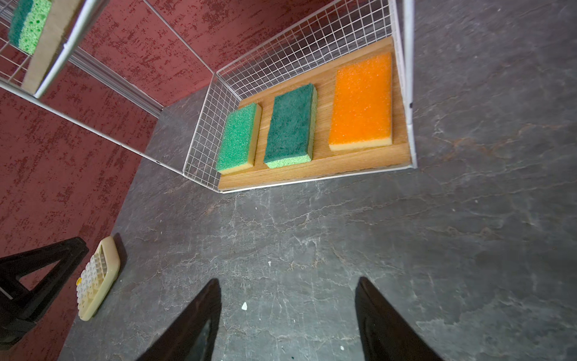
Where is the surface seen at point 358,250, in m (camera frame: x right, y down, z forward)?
(0.077, 0.075, 0.215)

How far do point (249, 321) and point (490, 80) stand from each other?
0.367m

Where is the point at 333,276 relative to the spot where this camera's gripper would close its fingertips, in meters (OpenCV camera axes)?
(0.053, 0.052, 0.124)

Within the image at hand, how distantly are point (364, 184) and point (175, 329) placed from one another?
21.8 centimetres

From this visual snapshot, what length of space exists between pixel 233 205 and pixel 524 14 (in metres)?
0.418

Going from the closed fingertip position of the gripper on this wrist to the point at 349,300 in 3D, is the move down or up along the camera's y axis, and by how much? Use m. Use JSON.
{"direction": "down", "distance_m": 0.067}

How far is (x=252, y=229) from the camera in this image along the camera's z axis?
11.81 inches

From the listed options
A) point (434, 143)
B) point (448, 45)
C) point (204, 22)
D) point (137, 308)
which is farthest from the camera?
point (204, 22)

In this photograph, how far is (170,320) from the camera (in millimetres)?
315

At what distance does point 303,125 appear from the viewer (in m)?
0.277

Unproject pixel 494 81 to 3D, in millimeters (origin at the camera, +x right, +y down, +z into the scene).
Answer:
(214, -89, 207)

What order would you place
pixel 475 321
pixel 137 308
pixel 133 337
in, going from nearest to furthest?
pixel 475 321, pixel 133 337, pixel 137 308

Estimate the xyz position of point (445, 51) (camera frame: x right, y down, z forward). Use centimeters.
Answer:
(19.5, -14.1, 24.6)

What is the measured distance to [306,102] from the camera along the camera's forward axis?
0.960 ft

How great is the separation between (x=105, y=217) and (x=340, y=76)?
72.7 cm

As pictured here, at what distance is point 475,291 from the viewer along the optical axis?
16.0cm

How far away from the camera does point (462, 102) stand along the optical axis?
216 millimetres

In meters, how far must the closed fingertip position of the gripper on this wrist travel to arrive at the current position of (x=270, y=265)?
0.179

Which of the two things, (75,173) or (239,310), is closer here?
(239,310)

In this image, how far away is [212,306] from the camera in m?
0.084

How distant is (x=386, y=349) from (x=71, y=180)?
77.5 centimetres

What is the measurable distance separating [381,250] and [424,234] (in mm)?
41

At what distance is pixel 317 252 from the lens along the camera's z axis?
0.777ft

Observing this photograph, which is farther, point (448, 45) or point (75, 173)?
point (75, 173)

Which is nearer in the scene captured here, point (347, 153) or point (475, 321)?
point (475, 321)

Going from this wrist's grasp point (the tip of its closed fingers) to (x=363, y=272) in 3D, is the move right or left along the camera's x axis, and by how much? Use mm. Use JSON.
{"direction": "right", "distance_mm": 80}

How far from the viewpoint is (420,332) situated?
16.7 centimetres
